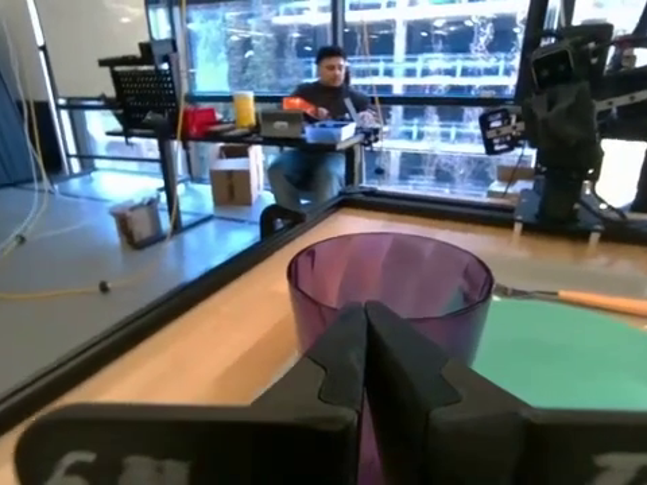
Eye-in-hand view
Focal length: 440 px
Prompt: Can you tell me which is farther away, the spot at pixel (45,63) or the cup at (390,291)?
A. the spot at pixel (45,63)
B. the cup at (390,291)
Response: A.

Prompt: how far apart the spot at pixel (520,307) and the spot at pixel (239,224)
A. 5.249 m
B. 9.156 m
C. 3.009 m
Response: C.

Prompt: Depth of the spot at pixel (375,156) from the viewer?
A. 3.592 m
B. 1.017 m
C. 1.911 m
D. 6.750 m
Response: A.

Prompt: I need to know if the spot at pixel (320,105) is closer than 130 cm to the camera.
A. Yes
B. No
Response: B.

